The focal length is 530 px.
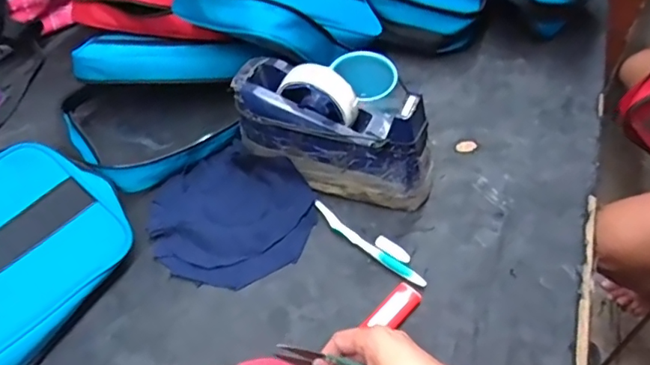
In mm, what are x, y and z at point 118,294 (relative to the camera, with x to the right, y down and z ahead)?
(-201, 109, 518)

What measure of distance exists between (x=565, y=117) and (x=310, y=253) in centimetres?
35.2

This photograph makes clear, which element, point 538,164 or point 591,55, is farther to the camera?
point 591,55

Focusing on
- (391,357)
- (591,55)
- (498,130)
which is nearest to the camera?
(391,357)

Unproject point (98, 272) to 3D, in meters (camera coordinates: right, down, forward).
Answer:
(-0.214, 0.085, 0.503)

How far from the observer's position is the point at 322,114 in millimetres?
529

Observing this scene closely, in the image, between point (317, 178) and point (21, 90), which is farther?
point (21, 90)

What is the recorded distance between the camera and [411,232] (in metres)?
0.54

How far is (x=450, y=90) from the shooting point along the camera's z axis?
2.222ft

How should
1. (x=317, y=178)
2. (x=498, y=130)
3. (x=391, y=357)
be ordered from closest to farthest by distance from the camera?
(x=391, y=357) → (x=317, y=178) → (x=498, y=130)

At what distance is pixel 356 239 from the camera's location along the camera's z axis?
20.73 inches

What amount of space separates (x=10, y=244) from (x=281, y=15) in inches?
13.29

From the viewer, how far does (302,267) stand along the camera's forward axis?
514 mm

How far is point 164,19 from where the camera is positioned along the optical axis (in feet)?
2.17

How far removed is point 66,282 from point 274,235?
0.20 meters

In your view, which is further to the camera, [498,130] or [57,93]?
[57,93]

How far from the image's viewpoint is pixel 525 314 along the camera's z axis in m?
0.47

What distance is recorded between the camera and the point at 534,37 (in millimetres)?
721

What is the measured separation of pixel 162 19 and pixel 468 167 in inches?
16.32

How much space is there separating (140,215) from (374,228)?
0.25m

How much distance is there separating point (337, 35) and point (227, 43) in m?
0.13

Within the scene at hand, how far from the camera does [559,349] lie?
1.482 feet

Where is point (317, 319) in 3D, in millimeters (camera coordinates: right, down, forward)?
(-7, 124, 480)
